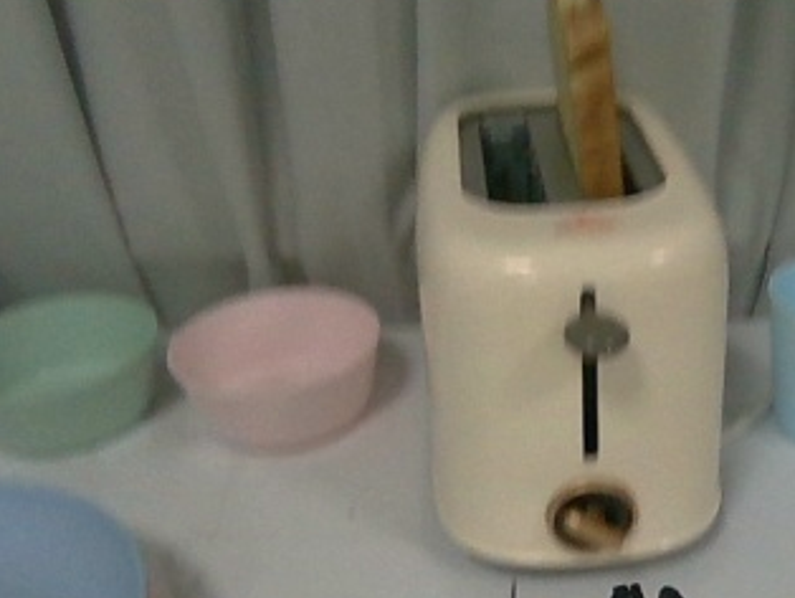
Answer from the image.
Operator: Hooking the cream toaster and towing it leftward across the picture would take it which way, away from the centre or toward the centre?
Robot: Toward the centre
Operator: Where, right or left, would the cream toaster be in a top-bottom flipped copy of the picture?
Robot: Right
